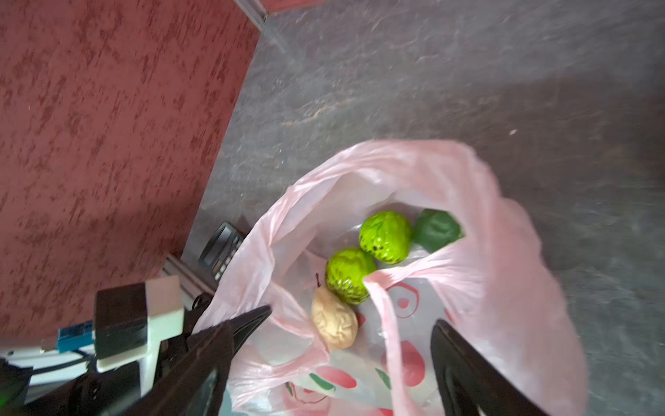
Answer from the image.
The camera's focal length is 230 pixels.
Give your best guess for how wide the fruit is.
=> Approximately 2.7 inches
